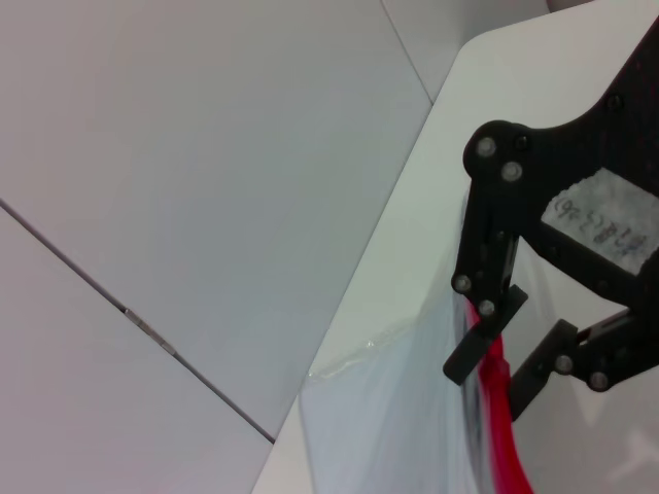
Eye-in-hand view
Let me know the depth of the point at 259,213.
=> about 19 inches
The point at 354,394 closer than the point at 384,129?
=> yes
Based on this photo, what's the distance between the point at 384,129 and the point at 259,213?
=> about 8 inches
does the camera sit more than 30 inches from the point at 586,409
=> no
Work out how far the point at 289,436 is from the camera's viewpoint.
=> about 19 inches
